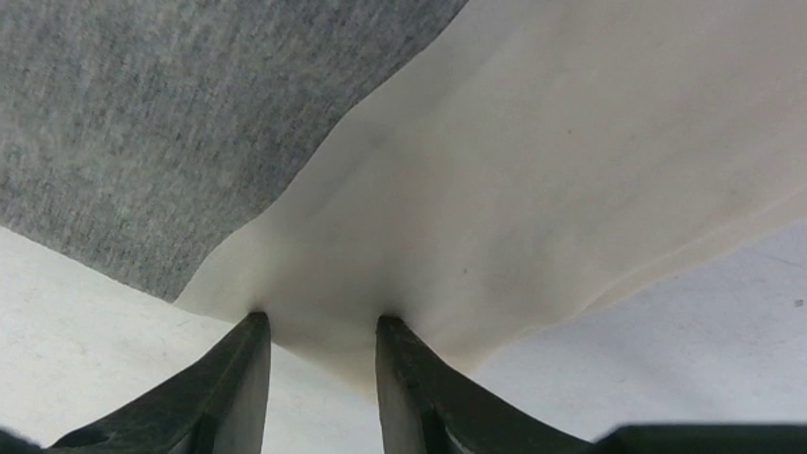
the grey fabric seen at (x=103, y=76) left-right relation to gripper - left
